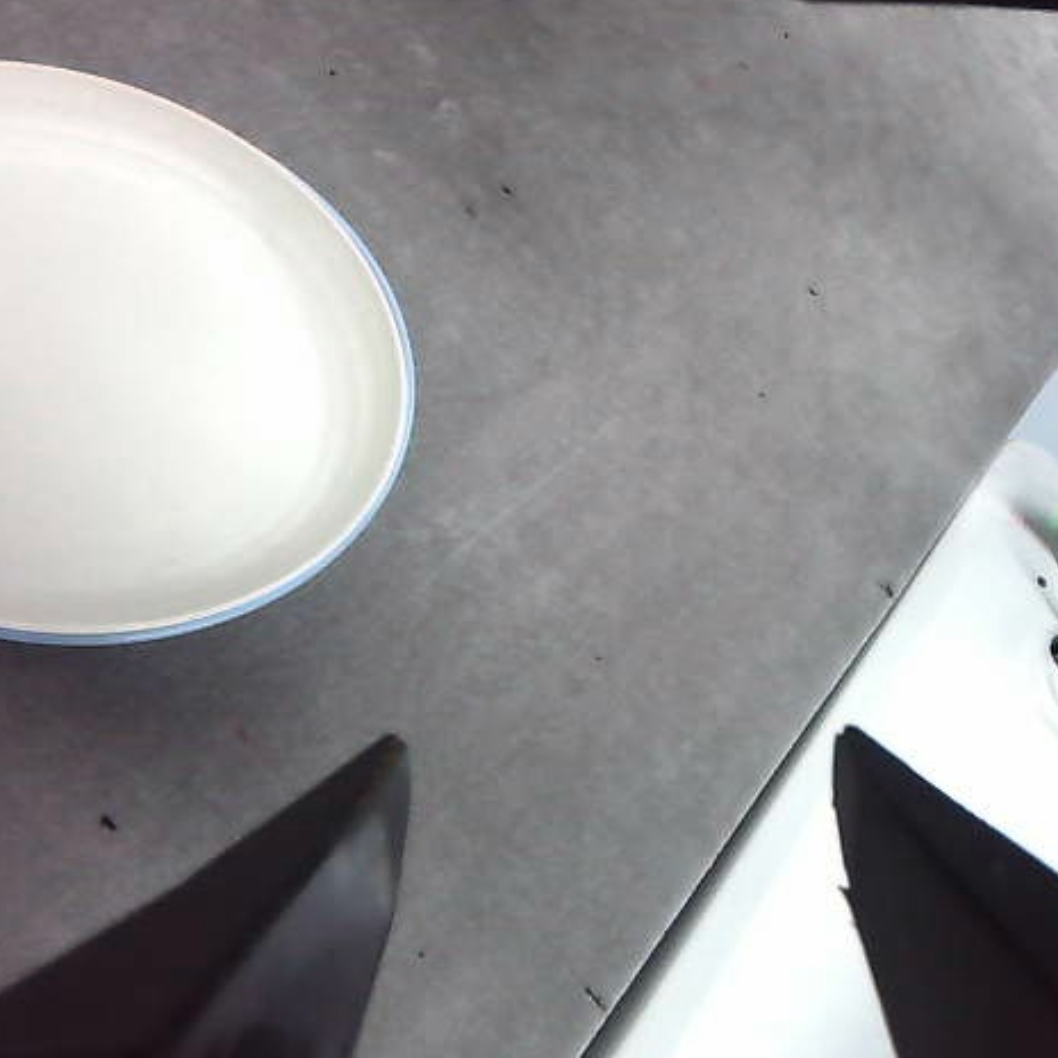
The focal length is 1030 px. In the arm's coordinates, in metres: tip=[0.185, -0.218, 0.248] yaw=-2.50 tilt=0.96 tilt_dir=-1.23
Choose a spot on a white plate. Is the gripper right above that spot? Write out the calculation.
White plate: pixel (105, 340)
Where the gripper would land: (327, 986)
Error right in the picture ≈ -0.101 m
Error up in the picture ≈ 0.181 m
Picture right, in the arm's axes = (cos(yaw), sin(yaw)) = (cos(-2.50), sin(-2.50)) = (-0.801, -0.598)
Picture up, in the arm's axes = (-sin(yaw), cos(yaw)) = (0.598, -0.801)
Move = error right * picture right + error up * picture up = -0.101 * (-0.801, -0.598) + 0.181 * (0.598, -0.801) = (0.189, -0.085) m
New position = tip + move = (0.185, -0.218) + (0.189, -0.085) = (0.374, -0.303) m
Distance to move = sqrt(0.189^2 + (-0.085)^2) = 0.207 m
Lined up (within 0.02 m)? 0.207 >= 0.02, so no
